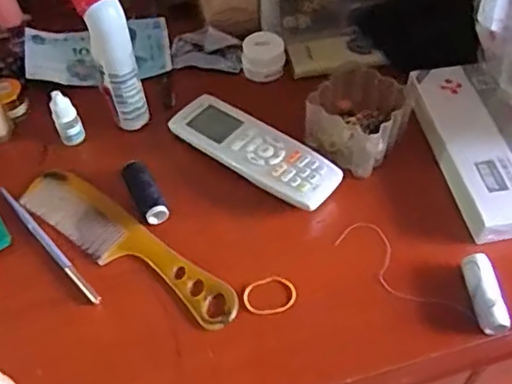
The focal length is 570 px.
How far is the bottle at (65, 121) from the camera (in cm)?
49.8
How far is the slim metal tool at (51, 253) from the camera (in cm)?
45.2
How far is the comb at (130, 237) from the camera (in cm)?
44.9
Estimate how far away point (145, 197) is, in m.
0.459
